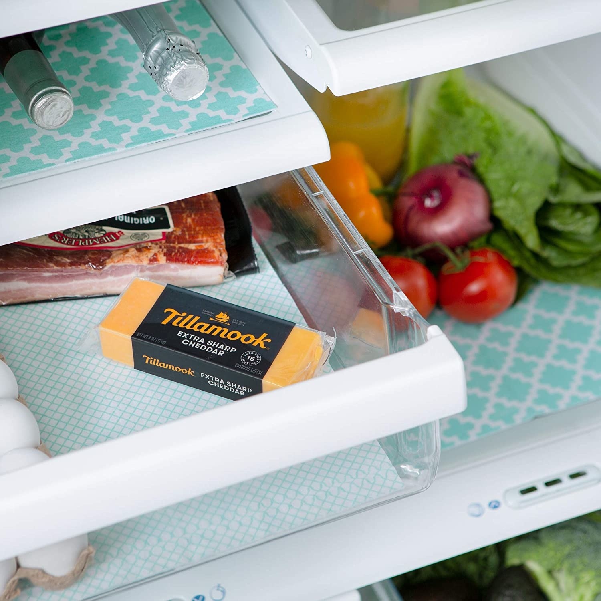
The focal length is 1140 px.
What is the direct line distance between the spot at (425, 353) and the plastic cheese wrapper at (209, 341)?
13.9 centimeters
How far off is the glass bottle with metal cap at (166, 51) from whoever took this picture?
66.4 centimeters
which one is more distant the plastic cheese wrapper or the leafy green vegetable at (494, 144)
The leafy green vegetable
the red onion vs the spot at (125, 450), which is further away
The red onion
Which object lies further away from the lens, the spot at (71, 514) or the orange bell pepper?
The orange bell pepper
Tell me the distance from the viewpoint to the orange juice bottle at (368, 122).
98.8 centimeters
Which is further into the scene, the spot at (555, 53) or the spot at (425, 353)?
The spot at (555, 53)
